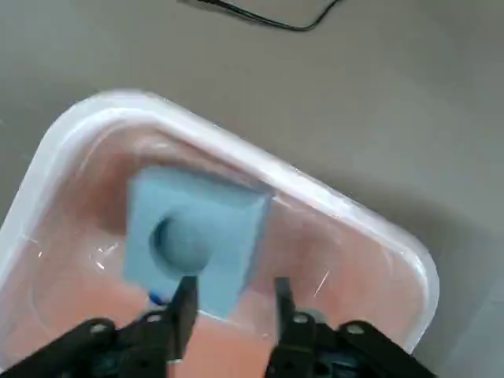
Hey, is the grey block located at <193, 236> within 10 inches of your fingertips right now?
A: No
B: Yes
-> B
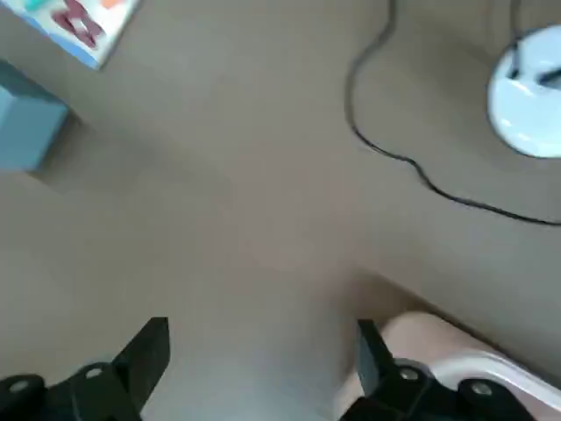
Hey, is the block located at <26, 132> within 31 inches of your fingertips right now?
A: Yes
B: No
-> A
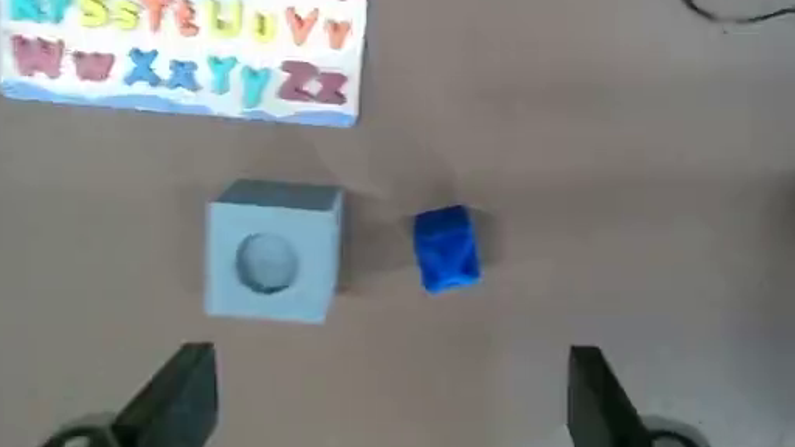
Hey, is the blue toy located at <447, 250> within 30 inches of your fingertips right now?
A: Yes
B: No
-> A
